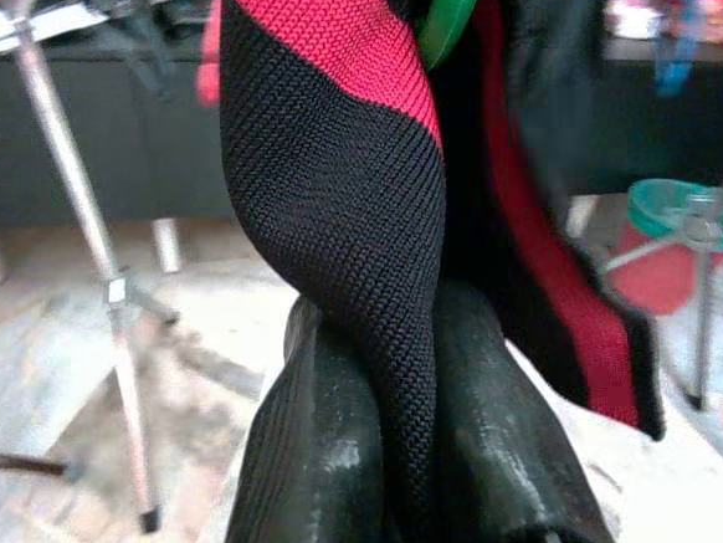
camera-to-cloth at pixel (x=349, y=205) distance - 6 cm
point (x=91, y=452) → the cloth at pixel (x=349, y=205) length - 93 cm
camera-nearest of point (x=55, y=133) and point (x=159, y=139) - point (x=55, y=133)
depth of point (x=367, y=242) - 6 cm
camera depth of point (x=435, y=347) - 7 cm
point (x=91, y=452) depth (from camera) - 82 cm
